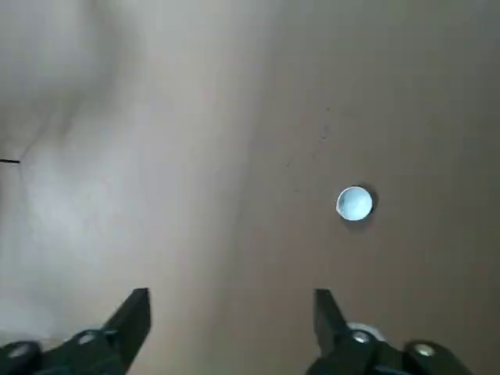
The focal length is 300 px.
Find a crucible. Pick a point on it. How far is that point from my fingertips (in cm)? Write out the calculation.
Where the fingertips would meet: pixel (234, 294), depth ≈ 15.6 cm
Crucible: pixel (355, 204), depth ≈ 59.4 cm
Ahead = object depth - fingertip depth = 59.4 - 15.6 = 43.8 cm
Right of the fingertips ≈ 21.5 cm
Down from the fingertips ≈ -2.4 cm
Total distance = √(ahead² + right² + down²) = √(43.8² + 21.5² + (-2.4)²) = 48.9 cm
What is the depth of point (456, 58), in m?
0.57
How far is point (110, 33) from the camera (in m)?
0.58
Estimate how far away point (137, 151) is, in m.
0.61
